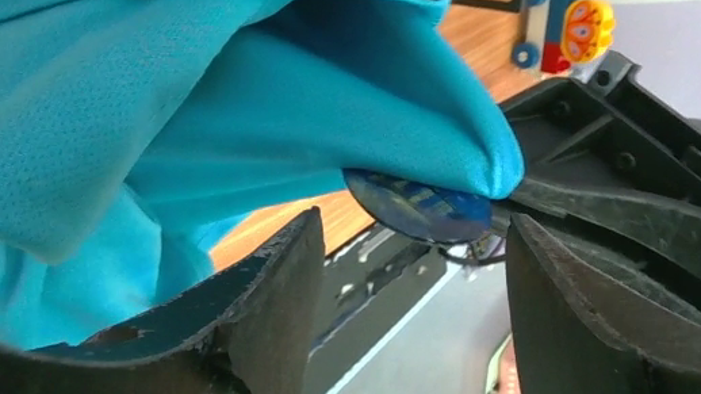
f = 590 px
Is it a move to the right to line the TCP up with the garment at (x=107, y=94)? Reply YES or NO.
NO
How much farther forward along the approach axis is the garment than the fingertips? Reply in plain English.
The along-axis distance from the fingertips to the garment works out to 6 millimeters.
